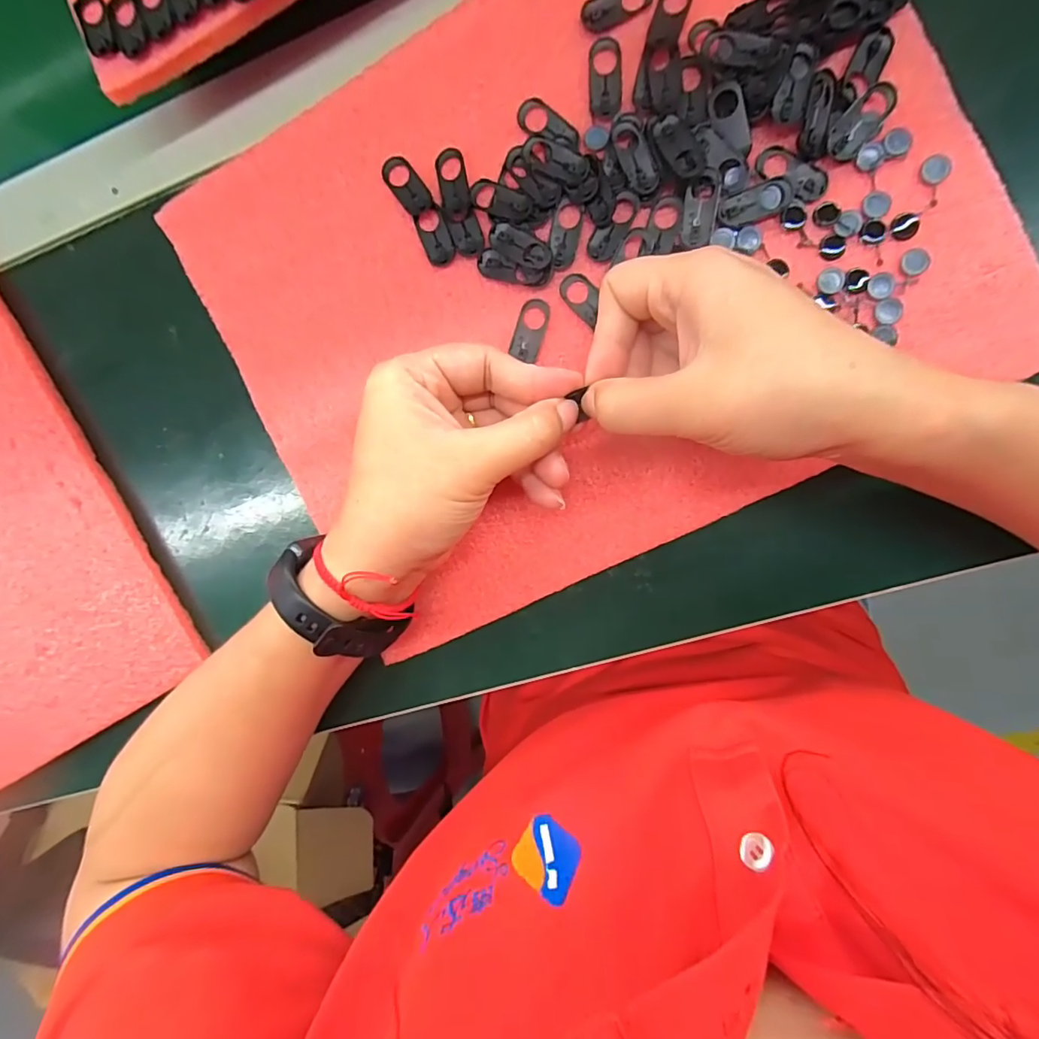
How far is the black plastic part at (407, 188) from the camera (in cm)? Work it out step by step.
Endpoints: (387, 159), (426, 212)
Physical size: about 3.1 cm
Size in pixels = sqrt((426 - 387)^2 + (212 - 159)^2) = 66 px
Focal length: about 520 px
Distance = focal length * physical size / size in pixels = 520 * 3.1 / 66 = 24.4 cm
